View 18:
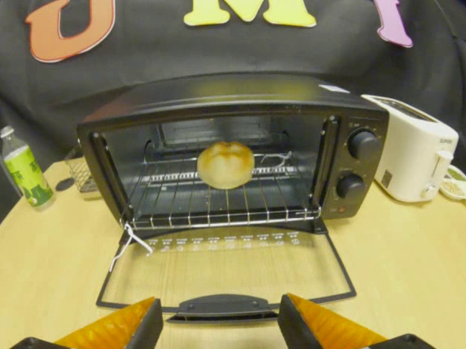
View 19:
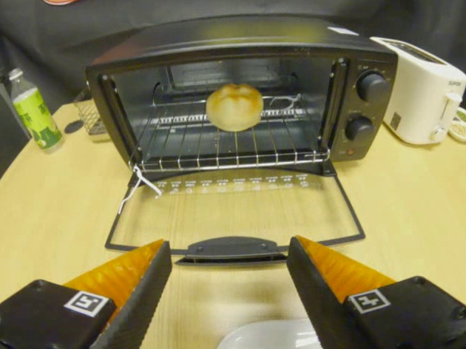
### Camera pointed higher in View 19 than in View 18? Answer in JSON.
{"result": "no"}

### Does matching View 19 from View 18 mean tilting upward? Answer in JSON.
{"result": "no"}

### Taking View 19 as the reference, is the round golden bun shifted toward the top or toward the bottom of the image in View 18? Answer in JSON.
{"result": "toward the bottom"}

